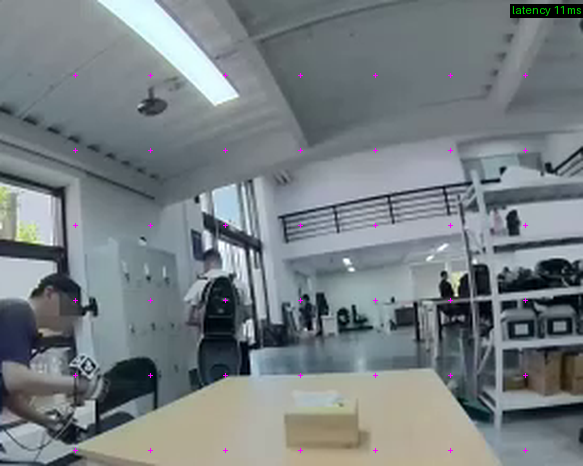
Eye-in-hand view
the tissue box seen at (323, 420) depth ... 2.0 ft
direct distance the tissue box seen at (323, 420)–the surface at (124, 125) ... 9.2 ft
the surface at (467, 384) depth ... 8.7 ft
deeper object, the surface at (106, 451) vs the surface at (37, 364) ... The surface at (37, 364)
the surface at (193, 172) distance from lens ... 11.7 ft
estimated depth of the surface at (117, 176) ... 9.8 ft
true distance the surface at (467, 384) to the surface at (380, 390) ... 7.4 ft
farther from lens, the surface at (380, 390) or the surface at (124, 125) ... The surface at (124, 125)
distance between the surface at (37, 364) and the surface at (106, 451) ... 7.4 ft
